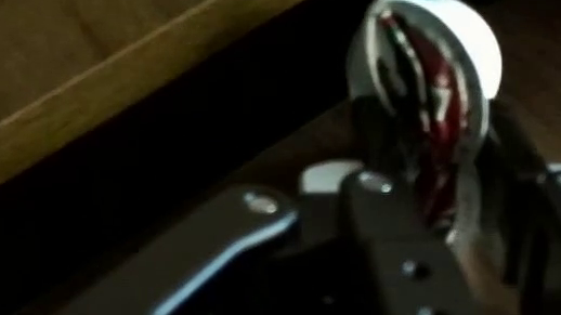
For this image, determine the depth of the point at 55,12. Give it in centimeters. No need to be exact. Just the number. 15
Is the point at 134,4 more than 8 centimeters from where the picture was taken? Yep
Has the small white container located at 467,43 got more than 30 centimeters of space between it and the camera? Nope
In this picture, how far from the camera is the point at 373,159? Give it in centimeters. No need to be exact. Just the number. 14
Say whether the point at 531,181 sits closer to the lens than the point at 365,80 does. Yep
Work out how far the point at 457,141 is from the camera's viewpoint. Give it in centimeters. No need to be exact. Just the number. 15
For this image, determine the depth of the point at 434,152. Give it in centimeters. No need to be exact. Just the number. 15
